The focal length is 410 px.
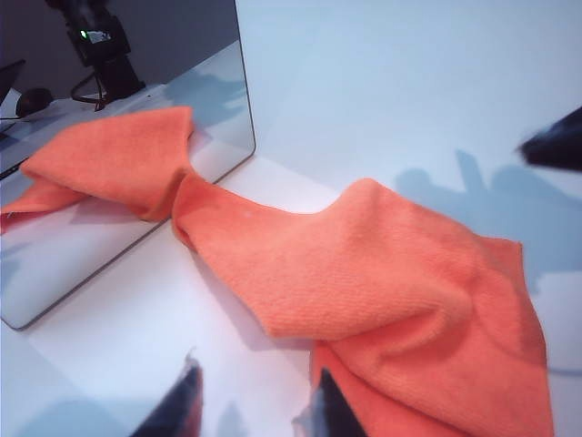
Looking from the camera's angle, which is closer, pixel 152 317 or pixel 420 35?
pixel 152 317

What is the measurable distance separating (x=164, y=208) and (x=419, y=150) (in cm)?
22.6

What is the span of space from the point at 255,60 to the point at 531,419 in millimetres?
352

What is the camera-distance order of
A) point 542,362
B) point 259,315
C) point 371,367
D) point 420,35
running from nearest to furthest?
point 259,315 < point 371,367 < point 542,362 < point 420,35

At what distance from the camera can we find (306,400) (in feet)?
0.755

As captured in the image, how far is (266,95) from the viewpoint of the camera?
36.8cm

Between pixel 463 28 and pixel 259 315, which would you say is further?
pixel 463 28

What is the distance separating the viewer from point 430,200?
33.8 centimetres

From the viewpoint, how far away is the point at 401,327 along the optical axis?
0.227 m

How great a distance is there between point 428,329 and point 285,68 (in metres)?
0.277

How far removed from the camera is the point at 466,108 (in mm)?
419

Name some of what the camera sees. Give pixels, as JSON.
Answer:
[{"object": "mirror", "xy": [55, 264]}]

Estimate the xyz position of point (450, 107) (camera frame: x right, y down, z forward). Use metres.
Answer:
(0.152, -0.112, 0.415)

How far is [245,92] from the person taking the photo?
1.190 ft

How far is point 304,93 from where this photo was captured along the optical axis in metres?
0.380

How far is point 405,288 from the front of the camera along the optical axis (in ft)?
0.754

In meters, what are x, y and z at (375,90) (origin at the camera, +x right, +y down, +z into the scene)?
(0.075, -0.126, 0.405)

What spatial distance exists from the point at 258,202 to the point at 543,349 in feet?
0.693
